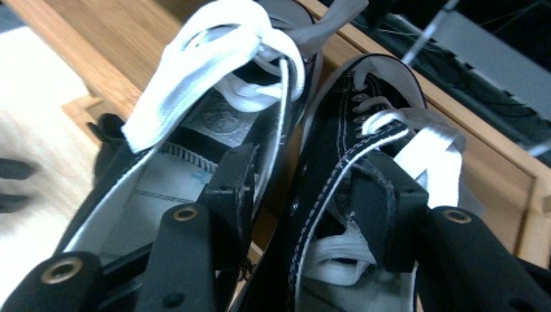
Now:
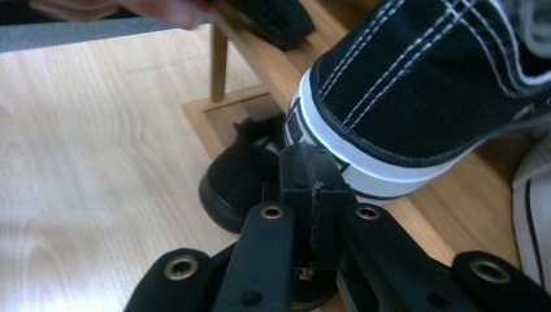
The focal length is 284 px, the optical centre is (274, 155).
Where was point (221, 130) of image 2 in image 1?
hidden
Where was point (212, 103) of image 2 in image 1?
[92, 99]
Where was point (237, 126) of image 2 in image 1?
[94, 126]
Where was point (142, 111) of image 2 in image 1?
[17, 122]
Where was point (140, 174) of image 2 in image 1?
[32, 185]
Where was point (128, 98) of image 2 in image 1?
out of view
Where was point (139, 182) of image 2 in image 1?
[33, 193]
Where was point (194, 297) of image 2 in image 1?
on the gripper
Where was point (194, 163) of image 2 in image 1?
[87, 161]
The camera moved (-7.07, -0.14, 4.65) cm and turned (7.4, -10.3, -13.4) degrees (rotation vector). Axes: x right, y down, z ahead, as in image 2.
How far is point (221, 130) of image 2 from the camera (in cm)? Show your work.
Same point in image 1: hidden, so can't triangulate
Estimated depth ≈ 36.1 cm
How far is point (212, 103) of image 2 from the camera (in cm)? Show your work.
Same point in image 1: (92, 99)
Lens distortion: small
Without the rotation = (92, 99) rotated by (-7.4, 10.3, 13.4) degrees = (172, 109)
Disparity in x = 172 − 212 = -40 px
Pixels from centre = 172 − 274 = -102 px
Depth = (focal length × move right − pixels from centre × move ahead) / disparity = (284 × (-7.07) − (-102) × 4.65) / (-40) = (-2007.88 − (-474.3)) / (-40) = -1533.58 / (-40) = 38.3 cm
